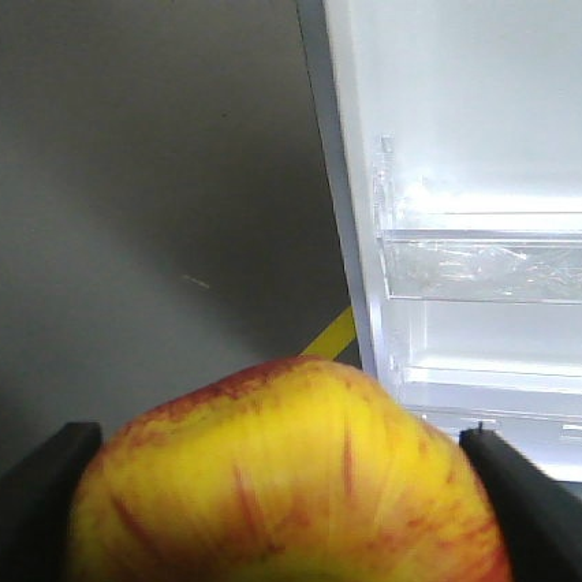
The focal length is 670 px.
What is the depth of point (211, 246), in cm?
149.6
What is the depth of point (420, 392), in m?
0.751
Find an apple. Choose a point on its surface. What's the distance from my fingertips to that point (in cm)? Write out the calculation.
Where the fingertips would meet: at (291, 480), depth ≈ 12.0 cm
Apple: at (278, 511), depth ≈ 8.7 cm
Forward = object depth - fingertip depth = 8.7 - 12.0 = -3.3 cm
Right of the fingertips ≈ -0.2 cm
Down from the fingertips ≈ -0.4 cm
Straight-line distance = √(forward² + right² + down²) = √((-3.3)² + (-0.2)² + (-0.4)²) = 3.3 cm
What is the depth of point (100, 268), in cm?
154.1
